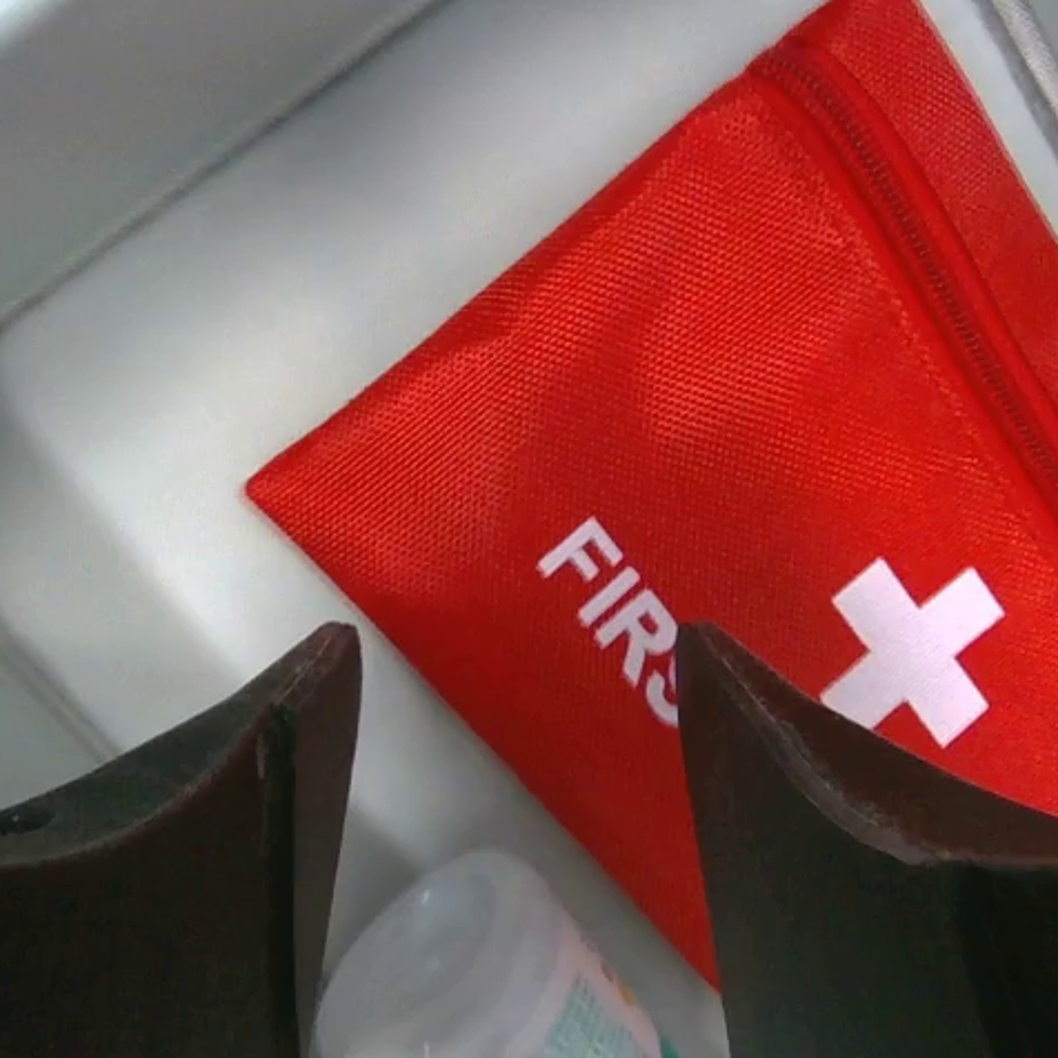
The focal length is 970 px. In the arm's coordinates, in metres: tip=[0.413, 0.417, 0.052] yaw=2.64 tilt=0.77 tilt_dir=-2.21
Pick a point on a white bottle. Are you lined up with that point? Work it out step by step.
White bottle: at (472, 979)
Where the gripper would land if it went straight down: (508, 622)
Error right in the picture ≈ -0.007 m
Error up in the picture ≈ -0.055 m
Picture right, in the arm's axes = (cos(yaw), sin(yaw)) = (cos(2.64), sin(2.64)) = (-0.877, 0.481)
Picture up, in the arm's axes = (-sin(yaw), cos(yaw)) = (-0.481, -0.877)
Move = error right × picture right + error up × picture up = -0.007 × (-0.877, 0.481) + (-0.055) × (-0.481, -0.877) = (0.033, 0.045) m
New position = tip + move = (0.413, 0.417) + (0.033, 0.045) = (0.446, 0.462) m
Distance to move = √(0.033² + 0.045²) = 0.056 m
Lined up (within 0.02 m)? 0.056 ≥ 0.02, so no
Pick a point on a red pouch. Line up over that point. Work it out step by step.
Red pouch: at (781, 418)
Where the gripper would land if it went straight down: (508, 622)
Error right in the picture ≈ 0.047 m
Error up in the picture ≈ 0.034 m
Picture right, in the arm's axes = (cos(yaw), sin(yaw)) = (cos(2.64), sin(2.64)) = (-0.877, 0.481)
Picture up, in the arm's axes = (-sin(yaw), cos(yaw)) = (-0.481, -0.877)
Move = error right × picture right + error up × picture up = 0.047 × (-0.877, 0.481) + 0.034 × (-0.481, -0.877) = (-0.058, -0.007) m
New position = tip + move = (0.413, 0.417) + (-0.058, -0.007) = (0.355, 0.410) m
Distance to move = √((-0.058)² + (-0.007)²) = 0.058 m
Lined up to begin with (within 0.02 m)? 0.058 ≥ 0.02, so no
